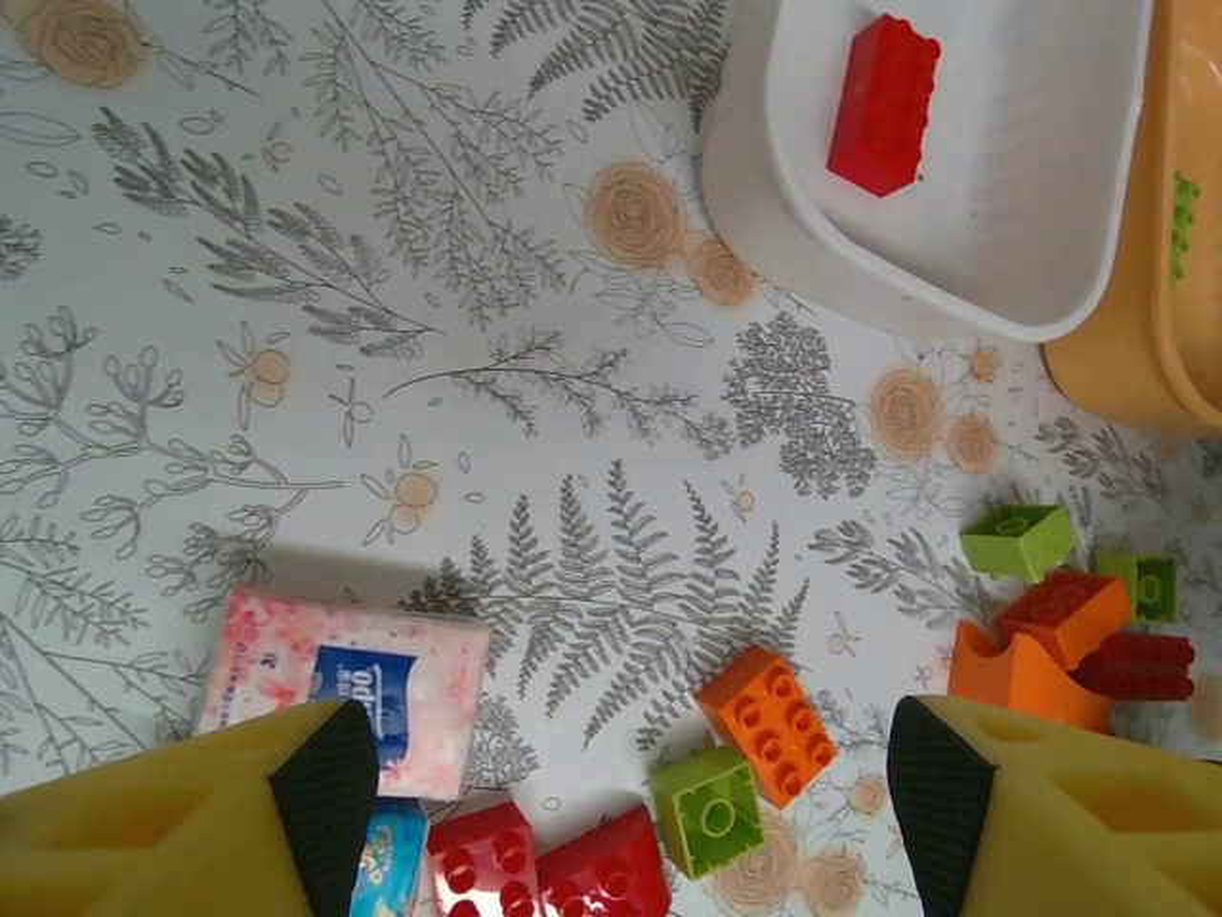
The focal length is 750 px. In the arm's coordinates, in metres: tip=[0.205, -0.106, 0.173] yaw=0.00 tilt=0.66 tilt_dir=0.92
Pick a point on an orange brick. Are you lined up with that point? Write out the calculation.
Orange brick: at (757, 705)
Spot straight below the gripper: (415, 595)
Offset right in the picture ≈ 0.114 m
Offset up in the picture ≈ -0.044 m
Picture right, in the arm's axes = (cos(yaw), sin(yaw)) = (cos(0.00), sin(0.00)) = (1.000, 0.000)
Picture up, in the arm's axes = (-sin(yaw), cos(yaw)) = (0.000, 1.000)
Move = offset right · picture right + offset up · picture up = 0.114 · (1.000, 0.000) + (-0.044) · (0.000, 1.000) = (0.114, -0.044) m
New position = tip + move = (0.205, -0.106) + (0.114, -0.044) = (0.319, -0.150) m
Length of the move = √(0.114² + (-0.044)²) = 0.122 m
Lined up (within 0.02 m)? 0.122 ≥ 0.02, so no
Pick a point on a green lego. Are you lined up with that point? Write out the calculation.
Green lego: at (707, 791)
Spot straight below the gripper: (415, 595)
Offset right in the picture ≈ 0.099 m
Offset up in the picture ≈ -0.074 m
Picture right, in the arm's axes = (cos(yaw), sin(yaw)) = (cos(0.00), sin(0.00)) = (1.000, 0.000)
Picture up, in the arm's axes = (-sin(yaw), cos(yaw)) = (0.000, 1.000)
Move = offset right · picture right + offset up · picture up = 0.099 · (1.000, 0.000) + (-0.074) · (0.000, 1.000) = (0.099, -0.074) m
New position = tip + move = (0.205, -0.106) + (0.099, -0.074) = (0.304, -0.180) m
Length of the move = √(0.099² + (-0.074)²) = 0.124 m
Lined up (within 0.02 m)? 0.124 ≥ 0.02, so no
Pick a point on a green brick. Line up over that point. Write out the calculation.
Green brick: at (1148, 577)
Spot straight below the gripper: (415, 595)
Offset right in the picture ≈ 0.339 m
Offset up in the picture ≈ -0.011 m, ignoring height (the point only appears above the landing spot because of the viewpoint)
Picture right, in the arm's axes = (cos(yaw), sin(yaw)) = (cos(0.00), sin(0.00)) = (1.000, 0.000)
Picture up, in the arm's axes = (-sin(yaw), cos(yaw)) = (0.000, 1.000)
Move = offset right · picture right + offset up · picture up = 0.339 · (1.000, 0.000) + (-0.011) · (0.000, 1.000) = (0.339, -0.011) m
New position = tip + move = (0.205, -0.106) + (0.339, -0.011) = (0.544, -0.117) m
Length of the move = √(0.339² + (-0.011)²) = 0.339 m
Lined up to begin with (within 0.02 m)? 0.339 ≥ 0.02, so no
